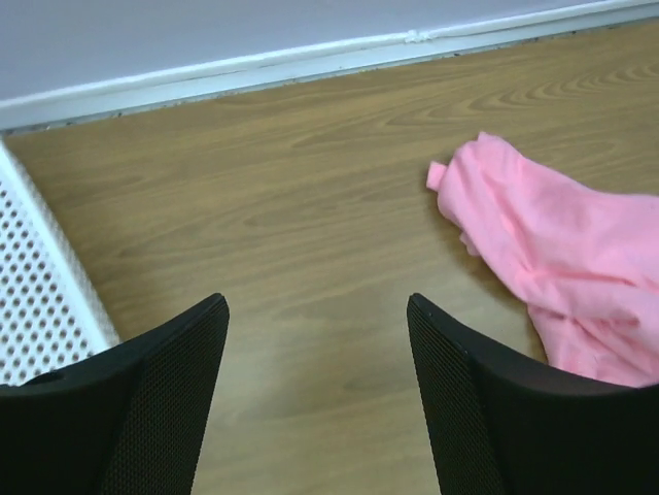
Seen from the camera, the surface at (382,216) lies at a depth of 0.390 m.
The surface at (455,166) lies at a distance from the surface at (63,149) of about 0.385 m.
Relative to the camera, the surface at (168,318) sits at a depth of 0.360 m.
The range from the camera to the surface at (23,201) is 0.292 m.
Looking at the surface at (229,459) and the surface at (63,149), the one further back is the surface at (63,149).
As the crow flies, the surface at (382,216) to the surface at (23,201) is 0.292 m.
From the lens, the surface at (624,200) is about 0.371 m away.
